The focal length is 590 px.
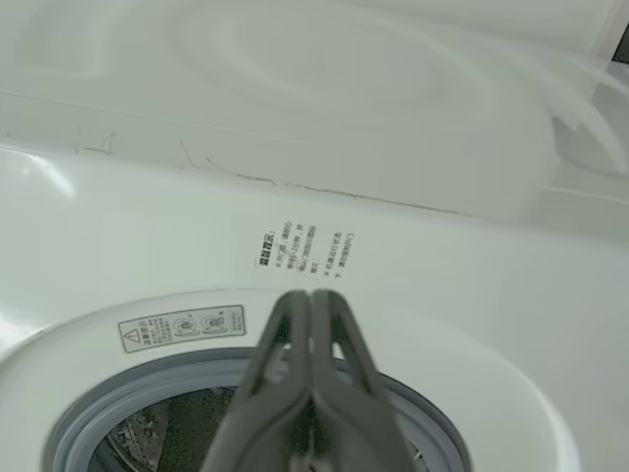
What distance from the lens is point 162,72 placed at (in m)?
0.40

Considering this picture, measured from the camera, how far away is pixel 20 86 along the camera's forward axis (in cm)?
33.2

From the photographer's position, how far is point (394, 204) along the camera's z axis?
307 mm

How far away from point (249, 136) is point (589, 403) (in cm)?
28.2

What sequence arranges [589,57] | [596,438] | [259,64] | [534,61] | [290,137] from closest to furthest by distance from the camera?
[290,137]
[596,438]
[259,64]
[534,61]
[589,57]

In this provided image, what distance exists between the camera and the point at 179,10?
21.58 inches

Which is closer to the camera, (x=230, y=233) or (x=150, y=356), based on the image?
(x=230, y=233)

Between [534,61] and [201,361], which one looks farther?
[534,61]

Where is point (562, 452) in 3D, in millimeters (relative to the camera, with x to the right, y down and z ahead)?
(190, 166, 442)

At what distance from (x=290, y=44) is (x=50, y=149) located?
292 mm

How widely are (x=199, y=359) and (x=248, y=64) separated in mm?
223

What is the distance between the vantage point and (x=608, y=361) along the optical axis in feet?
1.21

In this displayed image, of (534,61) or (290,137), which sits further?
(534,61)

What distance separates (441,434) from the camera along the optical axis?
430 mm

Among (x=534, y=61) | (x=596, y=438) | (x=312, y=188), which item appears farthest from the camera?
(x=534, y=61)

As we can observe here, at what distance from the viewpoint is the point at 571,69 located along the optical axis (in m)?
0.71

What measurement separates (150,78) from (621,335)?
33.7 centimetres

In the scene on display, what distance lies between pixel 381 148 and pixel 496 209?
8.0 centimetres

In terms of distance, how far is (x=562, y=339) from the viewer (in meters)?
0.36

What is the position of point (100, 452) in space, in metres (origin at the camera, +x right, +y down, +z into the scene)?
(-0.195, 0.197, 0.518)

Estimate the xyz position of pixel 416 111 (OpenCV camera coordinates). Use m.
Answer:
(0.075, -0.092, 0.443)

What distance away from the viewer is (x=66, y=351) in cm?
37.7

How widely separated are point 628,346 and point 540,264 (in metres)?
0.10
